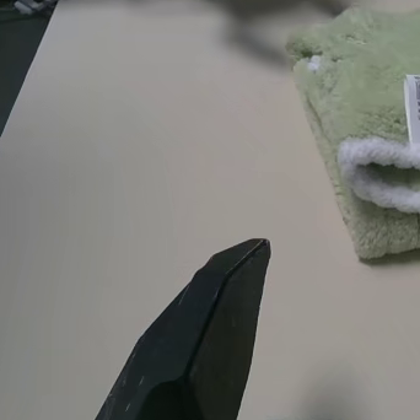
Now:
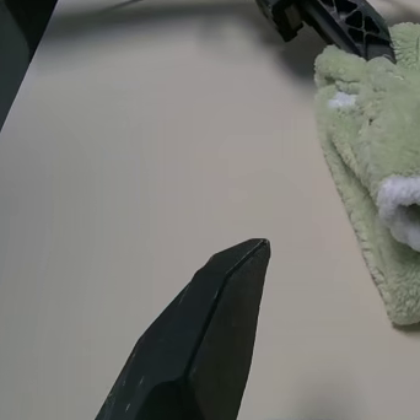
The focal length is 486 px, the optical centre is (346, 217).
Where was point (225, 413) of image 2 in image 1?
on the gripper
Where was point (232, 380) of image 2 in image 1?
on the gripper
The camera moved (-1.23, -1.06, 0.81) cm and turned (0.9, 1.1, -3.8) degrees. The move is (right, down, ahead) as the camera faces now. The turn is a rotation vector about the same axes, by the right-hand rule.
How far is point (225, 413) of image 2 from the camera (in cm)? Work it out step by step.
Match in image 1: it moves with the camera, so can't triangulate
Depth by eye ≈ 9.2 cm
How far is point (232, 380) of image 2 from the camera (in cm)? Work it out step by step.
Match in image 1: it moves with the camera, so can't triangulate
Depth by eye ≈ 9.6 cm
